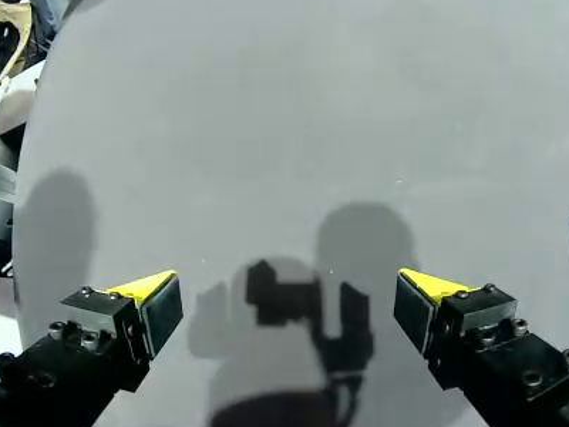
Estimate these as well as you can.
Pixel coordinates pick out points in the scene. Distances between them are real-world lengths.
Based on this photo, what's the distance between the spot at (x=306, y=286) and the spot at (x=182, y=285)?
~9.7 cm
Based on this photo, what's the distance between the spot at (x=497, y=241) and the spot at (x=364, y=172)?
~13.4 cm
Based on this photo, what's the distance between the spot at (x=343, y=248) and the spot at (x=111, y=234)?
~20.0 cm
